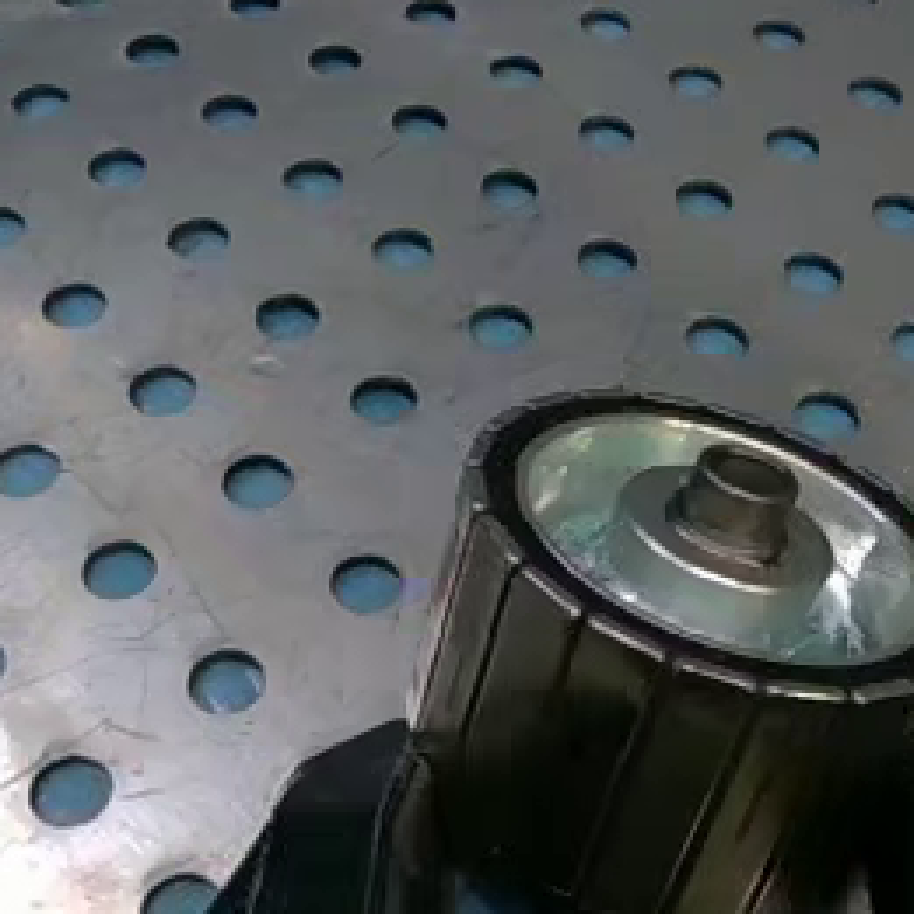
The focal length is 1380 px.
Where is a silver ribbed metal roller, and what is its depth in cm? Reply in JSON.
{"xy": [702, 632], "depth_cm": 8.6}
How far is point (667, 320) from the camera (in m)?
0.146
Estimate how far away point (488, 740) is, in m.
0.091
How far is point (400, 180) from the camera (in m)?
0.155
